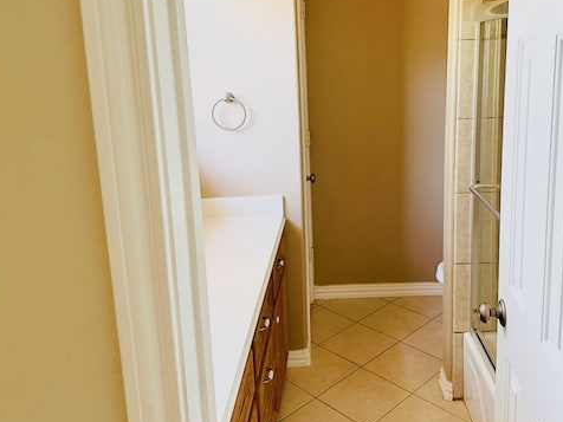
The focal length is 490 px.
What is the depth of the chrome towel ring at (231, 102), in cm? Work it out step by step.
Opposite edges: (229, 92), (229, 132)
Physical size ≈ 19.7 cm
Apparent size = 132 − 92 = 40 px
Depth = focal length × physical size / apparent size = 490 × 19.7 / 40 = 241.3 cm
